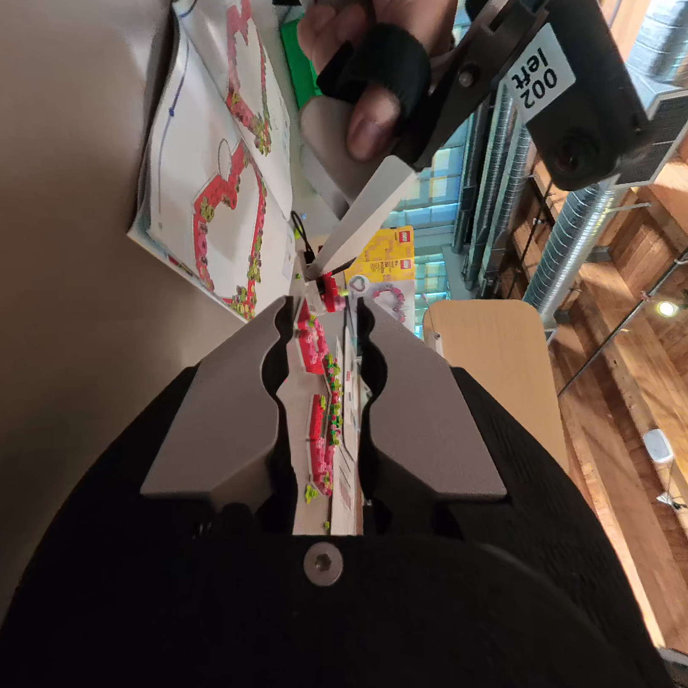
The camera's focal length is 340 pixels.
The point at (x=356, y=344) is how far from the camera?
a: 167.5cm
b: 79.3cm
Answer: b
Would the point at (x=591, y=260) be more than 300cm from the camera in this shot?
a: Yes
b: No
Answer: a
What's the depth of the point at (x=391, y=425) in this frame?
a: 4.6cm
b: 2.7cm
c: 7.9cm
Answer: c
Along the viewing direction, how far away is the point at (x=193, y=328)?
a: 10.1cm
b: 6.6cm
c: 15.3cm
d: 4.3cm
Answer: c
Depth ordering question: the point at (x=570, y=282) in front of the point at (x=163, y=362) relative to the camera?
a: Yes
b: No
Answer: b
